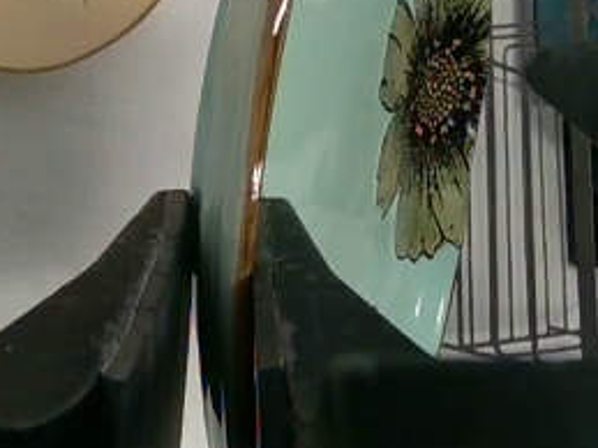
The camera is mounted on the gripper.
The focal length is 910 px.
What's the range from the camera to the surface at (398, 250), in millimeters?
About 253 mm
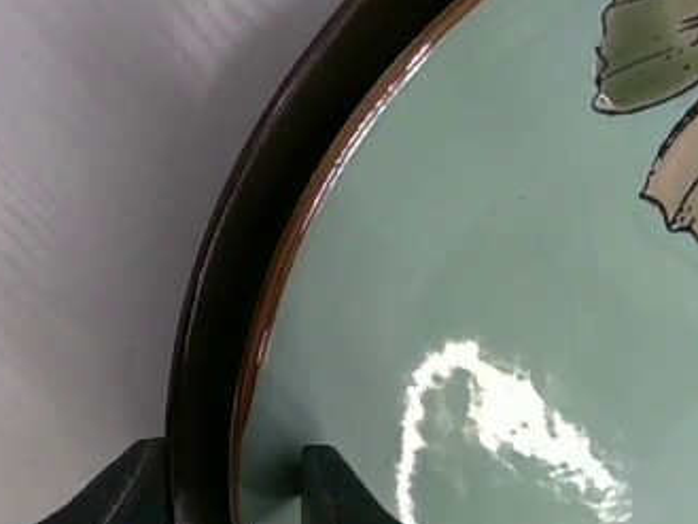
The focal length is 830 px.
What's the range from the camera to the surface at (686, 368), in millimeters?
About 174 mm
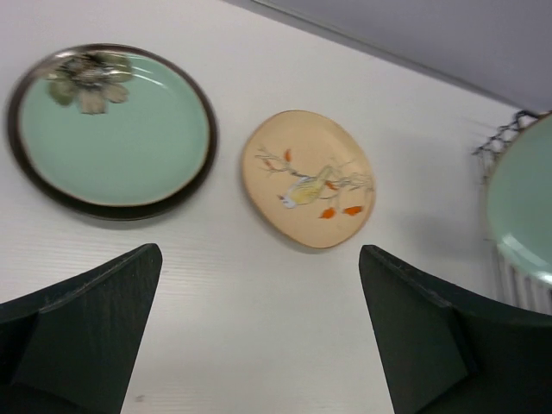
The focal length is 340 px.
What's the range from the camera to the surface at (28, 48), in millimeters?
About 402 mm
